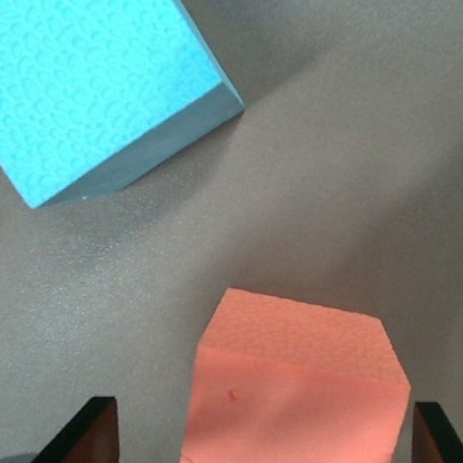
As a diptych made by cutting this image in two, which panel shows the pebbled blue foam cube seen at (53, 27), left or right? -> left
In the camera view, is neither 'the gripper is left of the pebbled blue foam cube seen at (53, 27)' nor 'the pebbled blue foam cube seen at (53, 27) is right of the gripper' false? -> no
If the picture were mirrored top-to-bottom, would the pebbled blue foam cube seen at (53, 27) then sit nearer the top edge than the orange block seen at (300, 393)? -> no
